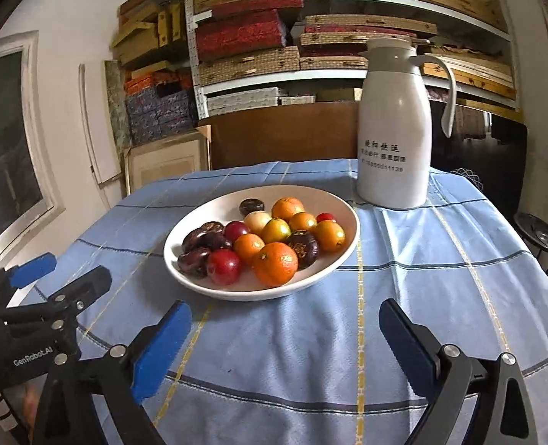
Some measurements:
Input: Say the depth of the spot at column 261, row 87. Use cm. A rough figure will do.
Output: I'd estimate 113 cm.
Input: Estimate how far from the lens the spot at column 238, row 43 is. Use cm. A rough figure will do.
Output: Close to 88 cm.
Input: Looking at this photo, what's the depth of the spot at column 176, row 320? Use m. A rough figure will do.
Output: It's 0.09 m away.
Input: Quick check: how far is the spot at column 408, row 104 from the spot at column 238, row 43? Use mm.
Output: It's about 972 mm.
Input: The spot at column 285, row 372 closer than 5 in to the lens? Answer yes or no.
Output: No.
